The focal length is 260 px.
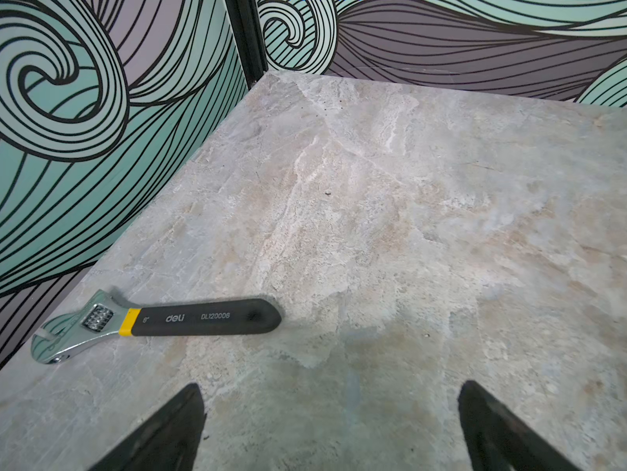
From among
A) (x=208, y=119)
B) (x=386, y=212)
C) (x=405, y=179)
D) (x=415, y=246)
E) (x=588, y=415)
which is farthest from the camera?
(x=208, y=119)

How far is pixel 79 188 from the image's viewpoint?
0.249 m

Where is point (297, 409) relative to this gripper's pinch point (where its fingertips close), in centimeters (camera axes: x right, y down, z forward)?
(-1.4, 3.8, 5.4)

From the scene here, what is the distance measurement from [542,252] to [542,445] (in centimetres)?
17.9

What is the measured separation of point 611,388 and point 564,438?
0.140ft

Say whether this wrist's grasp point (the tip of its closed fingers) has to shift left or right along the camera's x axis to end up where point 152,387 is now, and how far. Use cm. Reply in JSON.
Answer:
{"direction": "left", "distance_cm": 10.1}

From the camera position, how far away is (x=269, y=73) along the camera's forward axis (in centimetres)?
39.4

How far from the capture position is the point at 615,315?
0.158 meters

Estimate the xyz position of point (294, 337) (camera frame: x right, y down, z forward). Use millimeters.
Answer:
(-12, 62, 171)

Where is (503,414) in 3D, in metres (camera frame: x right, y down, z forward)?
(0.053, 0.047, 0.069)

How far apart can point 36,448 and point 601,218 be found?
0.408 meters

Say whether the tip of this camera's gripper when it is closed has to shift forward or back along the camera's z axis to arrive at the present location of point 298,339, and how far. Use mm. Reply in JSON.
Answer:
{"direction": "forward", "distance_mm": 77}

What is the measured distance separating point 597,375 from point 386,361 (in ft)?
0.395

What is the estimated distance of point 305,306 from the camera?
0.182m

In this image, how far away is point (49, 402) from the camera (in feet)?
0.535

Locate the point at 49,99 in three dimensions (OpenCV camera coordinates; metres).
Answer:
(-0.203, -0.098, 0.220)

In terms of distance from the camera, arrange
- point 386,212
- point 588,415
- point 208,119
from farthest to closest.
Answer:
point 208,119 → point 386,212 → point 588,415

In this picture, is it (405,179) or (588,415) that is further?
(405,179)

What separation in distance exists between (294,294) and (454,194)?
0.163 meters

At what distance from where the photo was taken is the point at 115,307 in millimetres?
190

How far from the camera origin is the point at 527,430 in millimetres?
64

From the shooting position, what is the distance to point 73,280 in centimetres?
25.8

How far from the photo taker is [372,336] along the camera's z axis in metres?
0.166

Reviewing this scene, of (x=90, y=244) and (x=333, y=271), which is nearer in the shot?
(x=333, y=271)

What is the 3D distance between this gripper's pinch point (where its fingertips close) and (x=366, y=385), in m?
0.069

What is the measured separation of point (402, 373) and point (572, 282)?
0.139 m

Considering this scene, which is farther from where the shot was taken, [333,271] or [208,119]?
[208,119]
